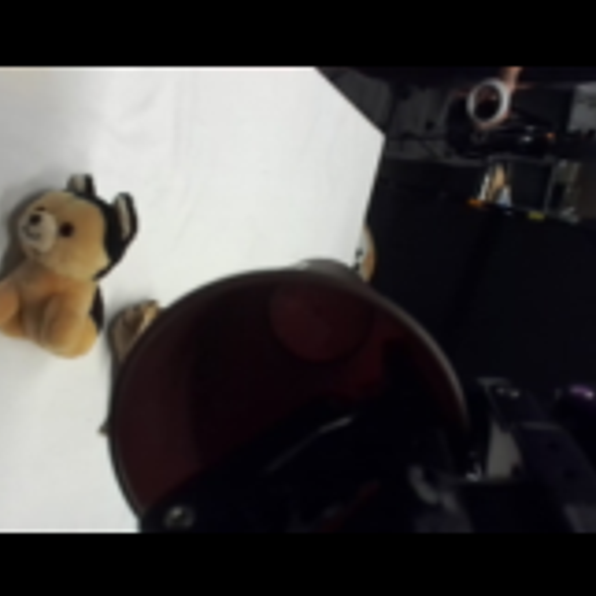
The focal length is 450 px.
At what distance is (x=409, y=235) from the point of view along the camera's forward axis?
2479 millimetres

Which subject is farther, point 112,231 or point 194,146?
point 194,146

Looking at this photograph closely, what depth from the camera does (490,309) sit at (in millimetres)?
2119

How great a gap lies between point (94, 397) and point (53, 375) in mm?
50

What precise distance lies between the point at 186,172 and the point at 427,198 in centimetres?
221.2

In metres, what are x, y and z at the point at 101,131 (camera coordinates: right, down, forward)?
(-0.157, -0.135, 0.380)

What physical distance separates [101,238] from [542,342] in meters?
2.057

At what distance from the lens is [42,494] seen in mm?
410

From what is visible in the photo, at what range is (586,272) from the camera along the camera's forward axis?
1896 millimetres

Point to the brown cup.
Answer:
[283,405]

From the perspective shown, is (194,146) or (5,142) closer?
(5,142)

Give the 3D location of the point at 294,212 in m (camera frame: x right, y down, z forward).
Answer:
(-0.004, -0.120, 0.636)

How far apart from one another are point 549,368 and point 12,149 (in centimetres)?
209.6

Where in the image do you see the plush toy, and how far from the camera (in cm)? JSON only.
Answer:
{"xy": [57, 275], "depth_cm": 32.5}

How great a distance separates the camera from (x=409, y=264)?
7.996ft

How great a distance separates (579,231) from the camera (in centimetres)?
195.0

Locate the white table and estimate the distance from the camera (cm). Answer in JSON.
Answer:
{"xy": [238, 164], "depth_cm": 52.0}

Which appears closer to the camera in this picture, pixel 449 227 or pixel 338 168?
pixel 338 168

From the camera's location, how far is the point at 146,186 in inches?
16.79

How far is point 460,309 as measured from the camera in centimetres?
220.7
